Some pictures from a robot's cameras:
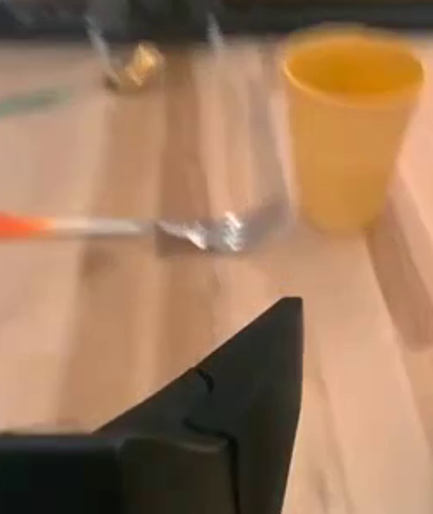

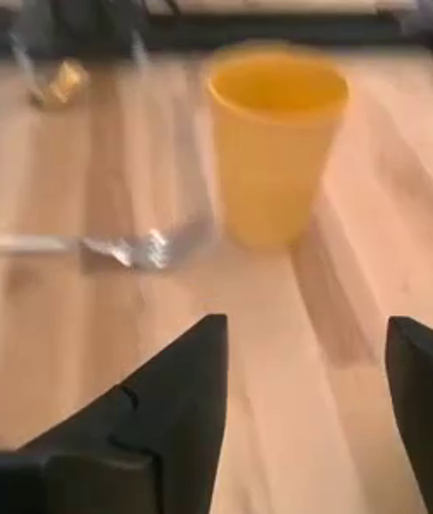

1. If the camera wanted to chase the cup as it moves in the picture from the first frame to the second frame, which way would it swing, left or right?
Left
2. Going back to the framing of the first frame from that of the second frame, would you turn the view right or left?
Left
